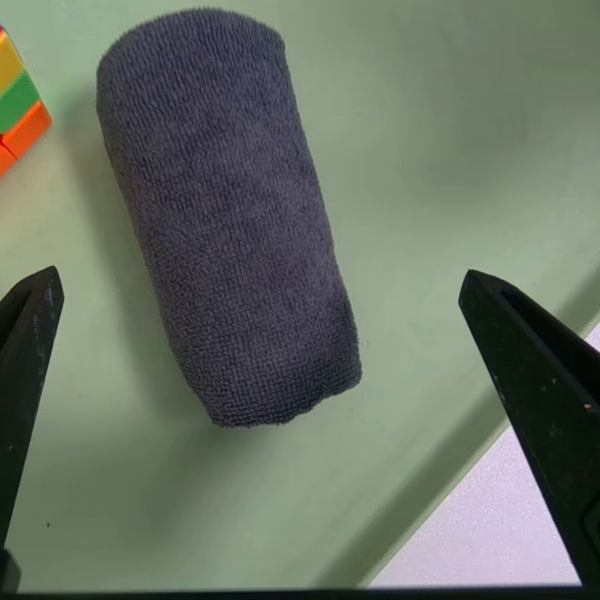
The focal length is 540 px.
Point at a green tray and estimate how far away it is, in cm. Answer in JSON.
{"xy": [524, 122], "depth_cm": 20.3}
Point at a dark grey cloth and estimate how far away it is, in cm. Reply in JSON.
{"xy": [206, 142], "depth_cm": 14.4}
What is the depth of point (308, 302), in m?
0.14
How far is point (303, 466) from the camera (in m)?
0.18
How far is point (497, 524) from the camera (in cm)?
19.1
